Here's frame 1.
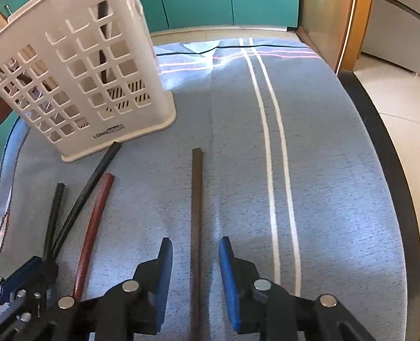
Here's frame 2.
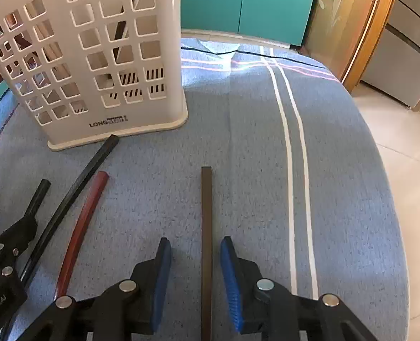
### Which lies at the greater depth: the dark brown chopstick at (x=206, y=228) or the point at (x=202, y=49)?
the point at (x=202, y=49)

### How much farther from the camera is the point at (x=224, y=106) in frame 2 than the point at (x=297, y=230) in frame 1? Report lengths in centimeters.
5.5 centimetres

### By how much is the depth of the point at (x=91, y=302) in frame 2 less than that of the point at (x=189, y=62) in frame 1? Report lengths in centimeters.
19.7 centimetres

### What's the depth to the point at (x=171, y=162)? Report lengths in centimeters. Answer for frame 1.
about 18.3 centimetres

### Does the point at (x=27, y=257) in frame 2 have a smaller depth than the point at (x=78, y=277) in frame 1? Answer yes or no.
yes

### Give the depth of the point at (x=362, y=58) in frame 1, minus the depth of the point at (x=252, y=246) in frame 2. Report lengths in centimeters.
95.8 centimetres

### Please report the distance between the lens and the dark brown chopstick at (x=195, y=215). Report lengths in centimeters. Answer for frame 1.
about 15.4 centimetres

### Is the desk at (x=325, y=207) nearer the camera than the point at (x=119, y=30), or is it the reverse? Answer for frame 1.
the point at (x=119, y=30)

